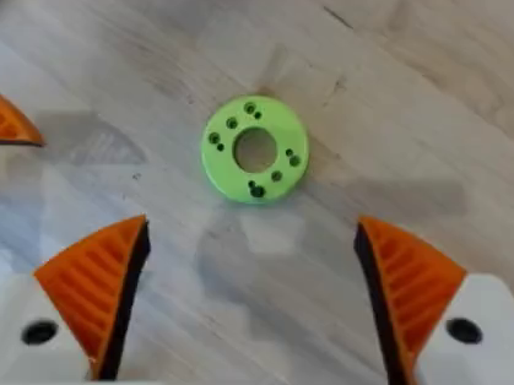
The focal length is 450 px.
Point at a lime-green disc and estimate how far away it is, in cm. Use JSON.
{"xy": [253, 112], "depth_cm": 38.0}
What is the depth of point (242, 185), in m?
0.374
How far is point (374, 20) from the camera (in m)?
0.376
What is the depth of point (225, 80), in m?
0.387
